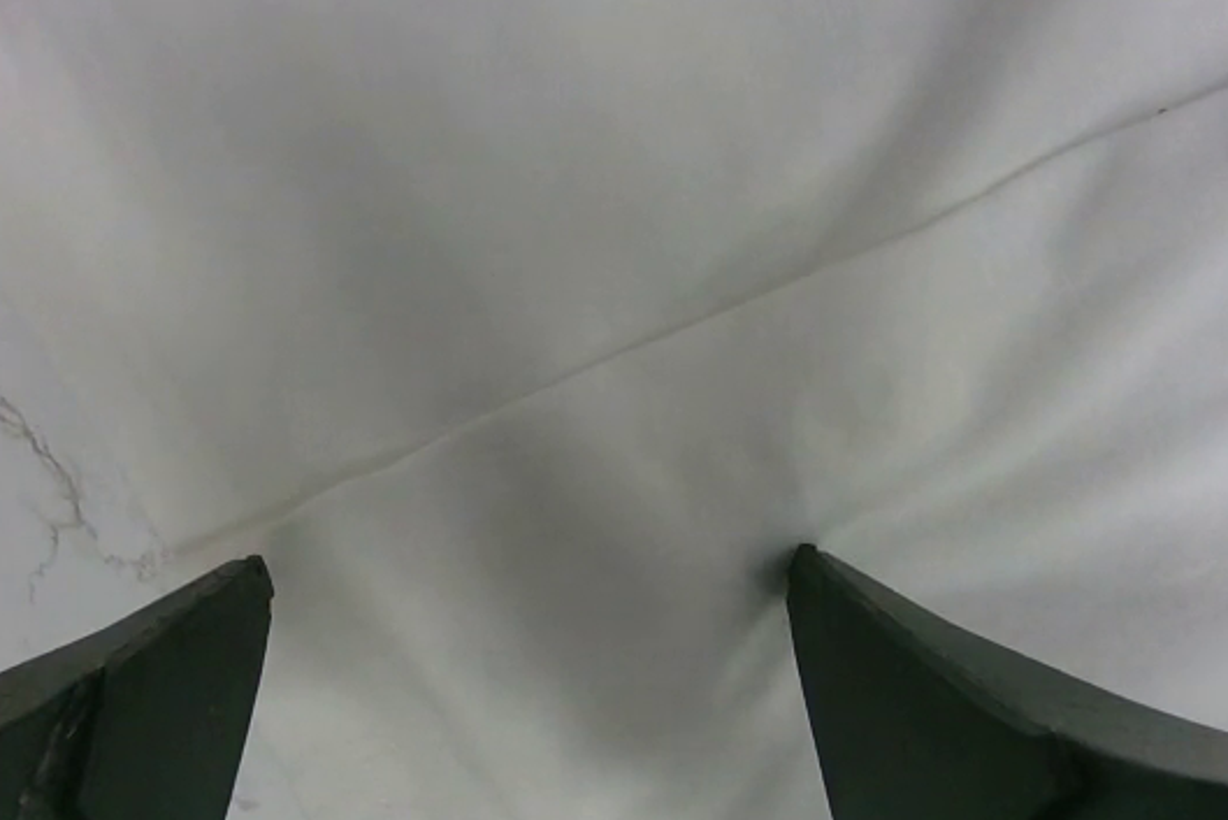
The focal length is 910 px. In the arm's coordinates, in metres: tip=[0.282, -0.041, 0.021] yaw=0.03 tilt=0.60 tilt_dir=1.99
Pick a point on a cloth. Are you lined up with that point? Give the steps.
Cloth: at (514, 270)
Going straight down, the gripper lands at: (543, 550)
Gap right in the picture: about -0.004 m
Gap up in the picture: about 0.048 m
Picture right, in the arm's axes = (cos(yaw), sin(yaw)) = (cos(0.03), sin(0.03)) = (1.000, 0.030)
Picture up, in the arm's axes = (-sin(yaw), cos(yaw)) = (-0.030, 1.000)
Move = gap right * picture right + gap up * picture up = -0.004 * (1.000, 0.030) + 0.048 * (-0.030, 1.000) = (-0.005, 0.048) m
Goal = tip + move = (0.282, -0.041) + (-0.005, 0.048) = (0.277, 0.007) m
Length of the move = sqrt((-0.005)^2 + 0.048^2) = 0.048 m
Lined up (within 0.02 m)? 0.048 >= 0.02, so no
